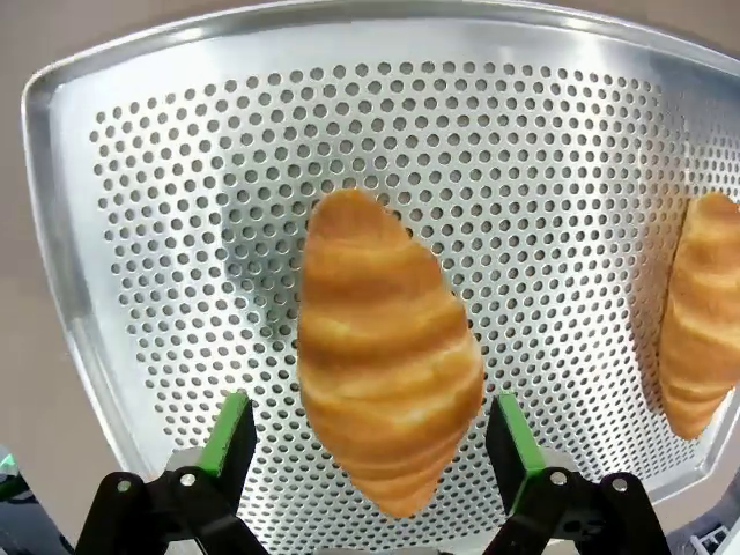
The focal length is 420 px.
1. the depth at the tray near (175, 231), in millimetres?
151
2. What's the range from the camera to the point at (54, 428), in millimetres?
179
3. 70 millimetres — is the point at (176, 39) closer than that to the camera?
Nope
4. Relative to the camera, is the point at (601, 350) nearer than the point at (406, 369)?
Nope
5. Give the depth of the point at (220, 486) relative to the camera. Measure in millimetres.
92
